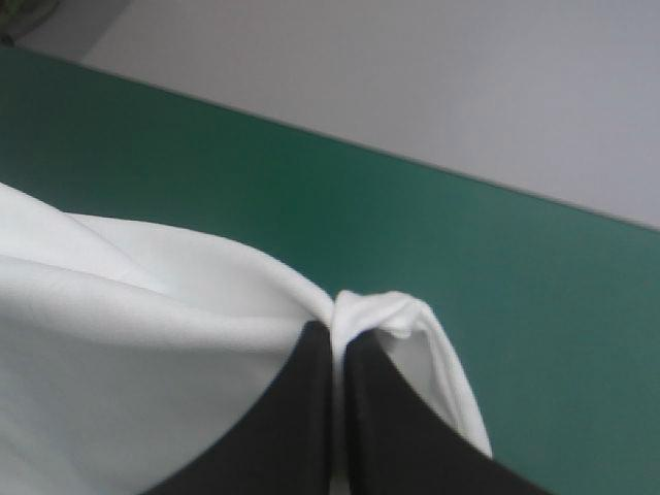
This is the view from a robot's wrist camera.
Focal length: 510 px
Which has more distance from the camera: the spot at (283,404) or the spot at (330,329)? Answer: Looks like the spot at (330,329).
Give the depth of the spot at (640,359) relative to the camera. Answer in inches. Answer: The camera is 15.7in from the spot at (640,359).
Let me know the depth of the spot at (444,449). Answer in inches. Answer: It's 2.7in away.
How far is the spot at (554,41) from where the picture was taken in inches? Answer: Its depth is about 23.0in.
